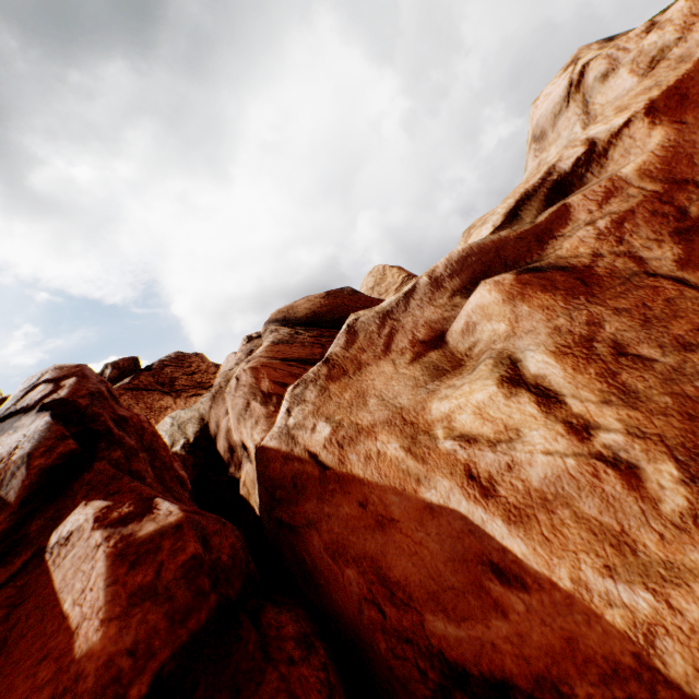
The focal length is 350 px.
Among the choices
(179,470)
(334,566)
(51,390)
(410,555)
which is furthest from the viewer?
(179,470)

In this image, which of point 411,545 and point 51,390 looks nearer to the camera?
point 411,545

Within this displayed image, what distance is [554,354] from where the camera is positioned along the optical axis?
480cm

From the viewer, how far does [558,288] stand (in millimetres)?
5195

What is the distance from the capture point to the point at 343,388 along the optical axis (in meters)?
6.69

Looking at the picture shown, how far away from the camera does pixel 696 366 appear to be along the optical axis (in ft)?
13.4

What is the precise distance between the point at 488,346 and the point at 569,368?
1.11 meters

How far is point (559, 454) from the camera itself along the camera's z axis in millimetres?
4141

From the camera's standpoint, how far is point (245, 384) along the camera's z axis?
1023cm

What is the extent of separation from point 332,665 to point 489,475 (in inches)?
110

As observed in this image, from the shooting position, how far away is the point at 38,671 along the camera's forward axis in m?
2.52

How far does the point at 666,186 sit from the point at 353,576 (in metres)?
7.03

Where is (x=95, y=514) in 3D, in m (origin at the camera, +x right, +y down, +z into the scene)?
(-2.64, 1.72, 3.64)

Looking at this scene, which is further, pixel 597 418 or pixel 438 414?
pixel 438 414

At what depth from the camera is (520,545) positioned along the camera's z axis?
12.9 ft

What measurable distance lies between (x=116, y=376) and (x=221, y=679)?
4055cm

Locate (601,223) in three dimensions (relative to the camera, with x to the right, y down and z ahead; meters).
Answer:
(3.86, -1.93, 5.36)

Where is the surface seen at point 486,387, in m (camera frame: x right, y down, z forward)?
(2.00, 0.55, 5.09)

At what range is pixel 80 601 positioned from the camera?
9.36 feet

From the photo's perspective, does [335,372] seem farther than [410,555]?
Yes

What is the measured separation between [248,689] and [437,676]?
7.02ft

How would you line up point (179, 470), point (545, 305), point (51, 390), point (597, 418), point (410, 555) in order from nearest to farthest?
point (597, 418) → point (410, 555) → point (545, 305) → point (51, 390) → point (179, 470)

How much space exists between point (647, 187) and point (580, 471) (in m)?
4.36
